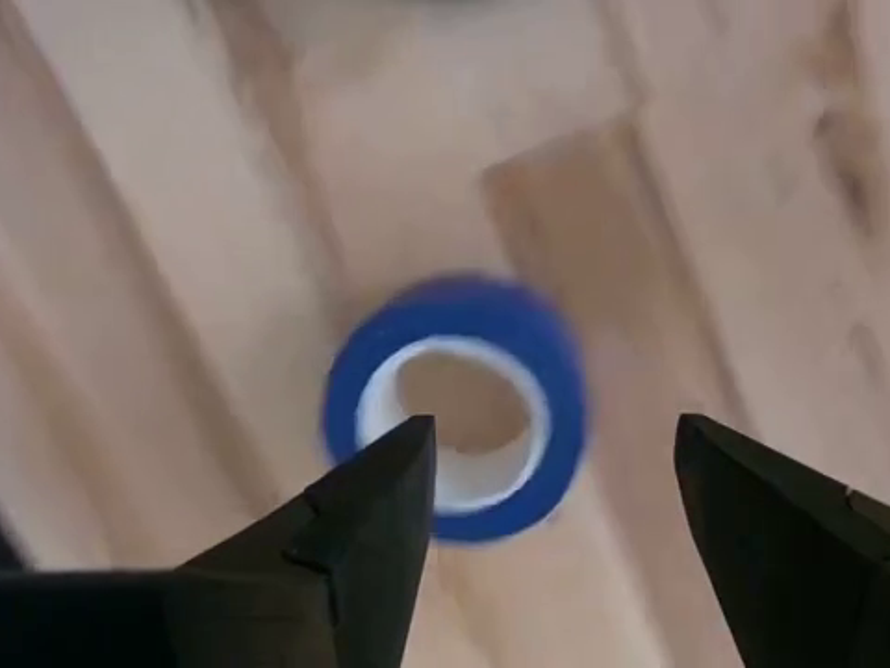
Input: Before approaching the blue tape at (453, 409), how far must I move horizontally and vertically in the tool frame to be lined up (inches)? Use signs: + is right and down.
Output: (-1.1, 1.1)
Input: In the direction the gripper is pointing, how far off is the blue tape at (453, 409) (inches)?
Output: 2.4
